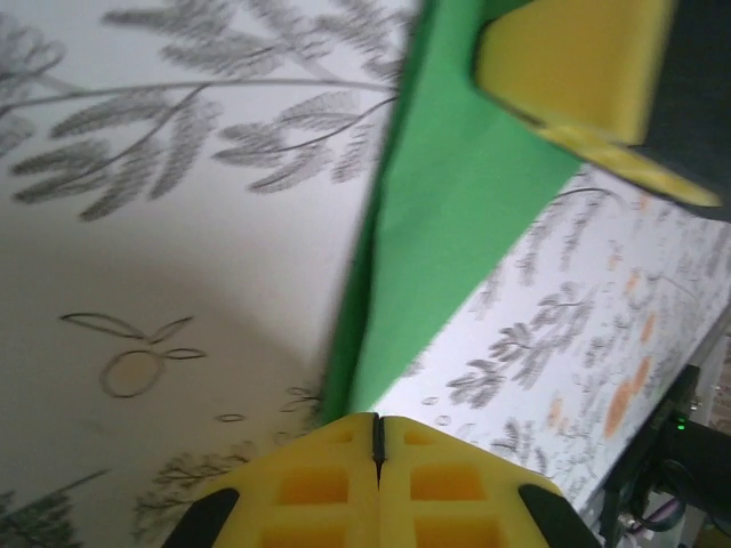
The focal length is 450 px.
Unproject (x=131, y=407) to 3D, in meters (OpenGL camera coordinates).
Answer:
(-0.038, -0.021, -0.071)

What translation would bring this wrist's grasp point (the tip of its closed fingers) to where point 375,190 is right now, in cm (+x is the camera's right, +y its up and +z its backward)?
(-0.1, 5.3, -0.2)

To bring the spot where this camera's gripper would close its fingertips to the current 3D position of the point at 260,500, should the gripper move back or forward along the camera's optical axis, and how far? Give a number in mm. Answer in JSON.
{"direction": "back", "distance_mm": 32}

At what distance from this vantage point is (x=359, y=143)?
0.090 m

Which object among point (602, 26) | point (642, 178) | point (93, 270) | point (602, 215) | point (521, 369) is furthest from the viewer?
point (602, 215)

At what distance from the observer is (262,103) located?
74mm

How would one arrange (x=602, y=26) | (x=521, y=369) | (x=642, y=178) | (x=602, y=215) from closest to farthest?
1. (x=602, y=26)
2. (x=642, y=178)
3. (x=521, y=369)
4. (x=602, y=215)

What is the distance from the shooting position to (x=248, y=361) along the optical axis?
8.4 centimetres

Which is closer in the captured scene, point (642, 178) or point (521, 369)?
point (642, 178)

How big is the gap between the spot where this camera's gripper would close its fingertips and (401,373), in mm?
25

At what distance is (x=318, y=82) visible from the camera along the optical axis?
3.17 inches

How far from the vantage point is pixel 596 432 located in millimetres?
259

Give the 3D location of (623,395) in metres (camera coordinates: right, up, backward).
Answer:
(0.162, -0.077, -0.282)

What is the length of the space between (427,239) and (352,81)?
42mm

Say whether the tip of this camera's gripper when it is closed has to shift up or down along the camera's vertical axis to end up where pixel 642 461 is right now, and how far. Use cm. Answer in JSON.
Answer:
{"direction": "down", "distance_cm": 10.7}

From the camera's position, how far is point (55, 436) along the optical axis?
64 millimetres

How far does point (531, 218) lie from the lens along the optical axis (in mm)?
144

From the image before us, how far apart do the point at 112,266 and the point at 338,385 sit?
0.054 meters

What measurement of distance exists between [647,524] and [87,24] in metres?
0.474

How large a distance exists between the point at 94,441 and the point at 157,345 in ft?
0.055

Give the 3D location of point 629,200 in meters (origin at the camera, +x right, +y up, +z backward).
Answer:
(0.123, 0.035, -0.208)

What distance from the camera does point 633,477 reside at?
32.6cm

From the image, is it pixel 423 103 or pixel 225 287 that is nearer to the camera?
pixel 225 287

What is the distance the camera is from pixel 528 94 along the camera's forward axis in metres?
0.097

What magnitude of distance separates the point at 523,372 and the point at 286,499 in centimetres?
12.3
